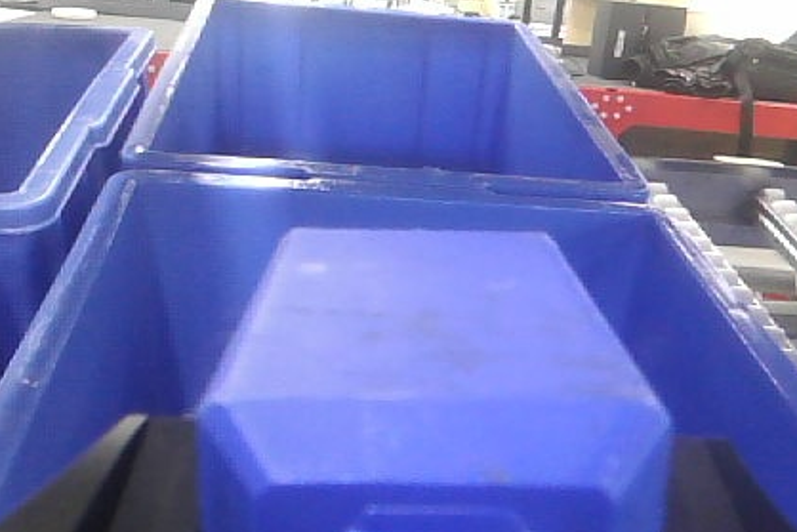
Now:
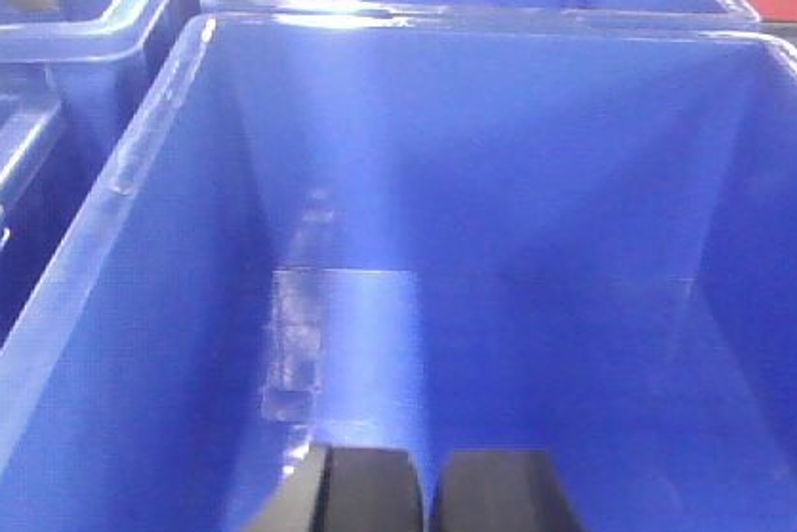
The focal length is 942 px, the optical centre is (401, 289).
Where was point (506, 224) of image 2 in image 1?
hidden
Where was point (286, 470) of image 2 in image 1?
out of view
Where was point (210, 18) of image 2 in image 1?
[130, 177]
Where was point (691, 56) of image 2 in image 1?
[585, 224]
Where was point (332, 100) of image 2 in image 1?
[247, 255]
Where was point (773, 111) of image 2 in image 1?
[659, 280]
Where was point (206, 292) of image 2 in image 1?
hidden
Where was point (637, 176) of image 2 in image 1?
hidden
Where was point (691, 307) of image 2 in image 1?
hidden
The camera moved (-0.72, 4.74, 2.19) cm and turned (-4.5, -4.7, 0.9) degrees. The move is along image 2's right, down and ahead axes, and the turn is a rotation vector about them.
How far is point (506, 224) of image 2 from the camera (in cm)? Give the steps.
Same point in image 1: hidden, so can't triangulate
Estimated depth ≈ 61.4 cm
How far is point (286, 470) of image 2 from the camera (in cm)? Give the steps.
Same point in image 1: out of view, so can't triangulate
Estimated depth ≈ 47.4 cm
